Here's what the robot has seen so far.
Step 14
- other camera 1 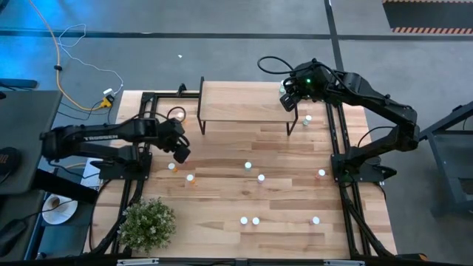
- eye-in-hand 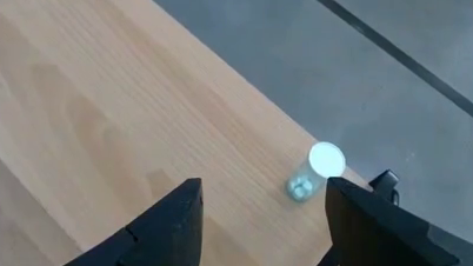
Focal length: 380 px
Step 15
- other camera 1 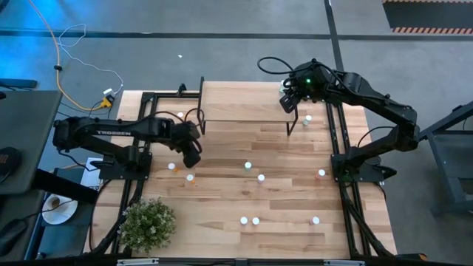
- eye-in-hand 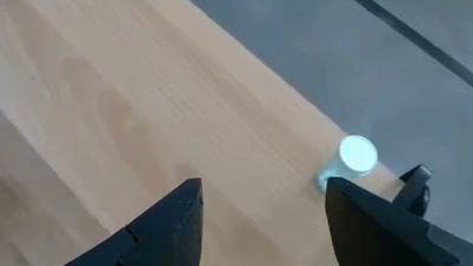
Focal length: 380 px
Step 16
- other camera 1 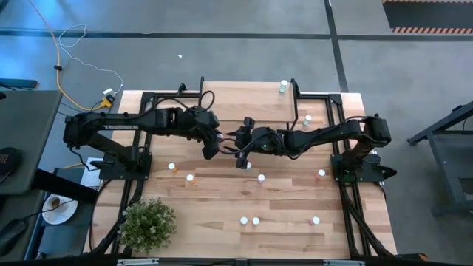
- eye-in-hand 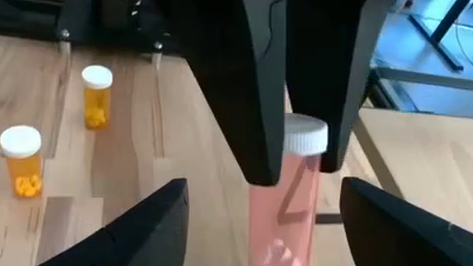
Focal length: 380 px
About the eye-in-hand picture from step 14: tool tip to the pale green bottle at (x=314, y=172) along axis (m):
0.135
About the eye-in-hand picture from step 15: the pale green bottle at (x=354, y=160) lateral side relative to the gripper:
right
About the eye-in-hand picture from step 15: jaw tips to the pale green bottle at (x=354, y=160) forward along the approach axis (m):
0.132
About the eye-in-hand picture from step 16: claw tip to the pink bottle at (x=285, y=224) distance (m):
0.021
